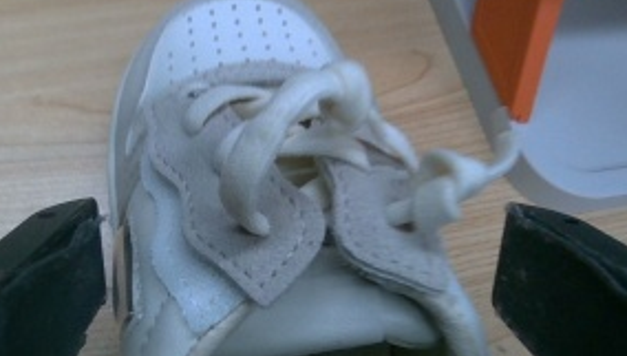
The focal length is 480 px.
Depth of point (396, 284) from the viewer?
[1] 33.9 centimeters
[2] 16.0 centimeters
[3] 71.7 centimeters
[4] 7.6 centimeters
4
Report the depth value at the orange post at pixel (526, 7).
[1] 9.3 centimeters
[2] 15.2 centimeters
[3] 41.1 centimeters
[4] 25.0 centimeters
2
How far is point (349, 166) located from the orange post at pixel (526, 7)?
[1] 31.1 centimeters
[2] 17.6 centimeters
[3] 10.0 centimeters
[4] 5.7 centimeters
3
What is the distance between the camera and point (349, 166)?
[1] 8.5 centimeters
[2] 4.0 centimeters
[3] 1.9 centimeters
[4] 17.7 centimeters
1
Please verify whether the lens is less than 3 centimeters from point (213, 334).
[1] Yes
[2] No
2
